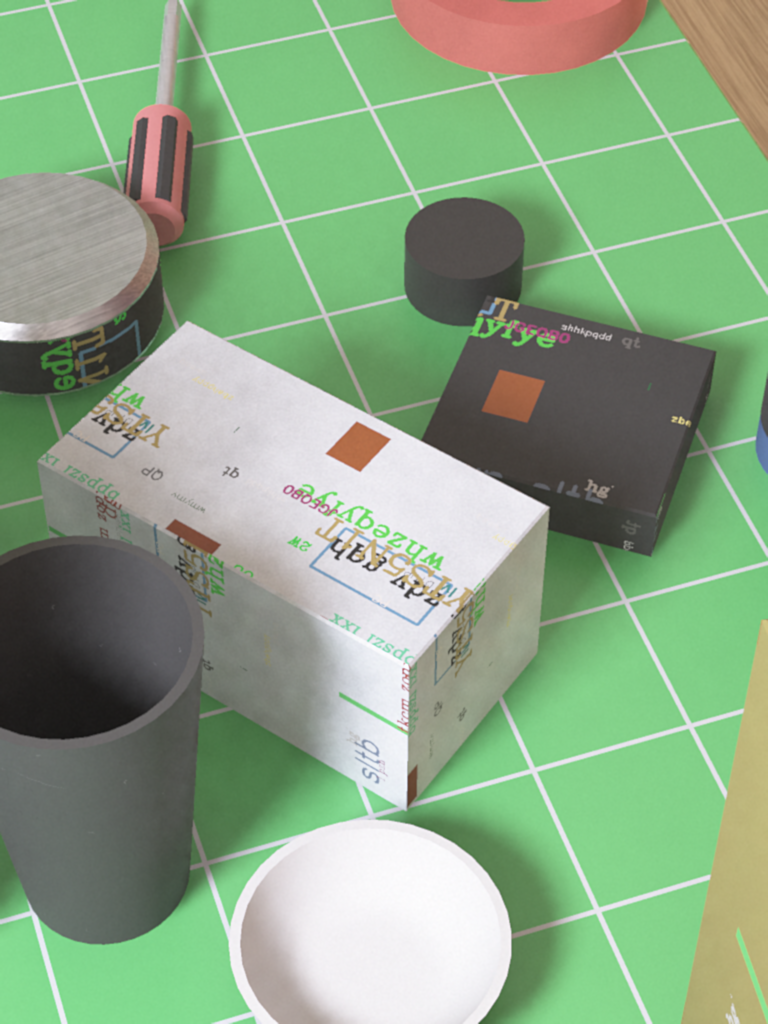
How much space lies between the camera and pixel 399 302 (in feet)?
2.80

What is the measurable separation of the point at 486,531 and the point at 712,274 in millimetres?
218

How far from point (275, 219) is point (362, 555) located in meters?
0.24

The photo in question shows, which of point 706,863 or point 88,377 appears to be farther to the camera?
point 88,377

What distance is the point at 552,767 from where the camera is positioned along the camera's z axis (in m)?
0.72

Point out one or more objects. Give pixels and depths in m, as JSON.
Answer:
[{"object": "cup", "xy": [84, 679], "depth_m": 0.669}, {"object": "cap", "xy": [462, 258], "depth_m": 0.834}]

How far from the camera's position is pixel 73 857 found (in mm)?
636

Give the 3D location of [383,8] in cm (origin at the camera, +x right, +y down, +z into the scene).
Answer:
(0.0, -20.6, 96.5)

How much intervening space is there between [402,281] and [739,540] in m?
0.17

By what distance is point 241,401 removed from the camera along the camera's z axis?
72.2 centimetres

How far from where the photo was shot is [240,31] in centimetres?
95.5

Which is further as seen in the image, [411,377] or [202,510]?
[411,377]

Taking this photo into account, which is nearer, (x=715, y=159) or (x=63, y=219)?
(x=63, y=219)

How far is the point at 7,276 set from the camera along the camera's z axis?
81.1 cm

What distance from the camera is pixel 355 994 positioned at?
2.185 ft

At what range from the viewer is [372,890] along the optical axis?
2.248 ft

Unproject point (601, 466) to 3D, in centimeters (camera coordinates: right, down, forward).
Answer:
(7.1, -1.5, 77.3)

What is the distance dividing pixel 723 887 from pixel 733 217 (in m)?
0.37
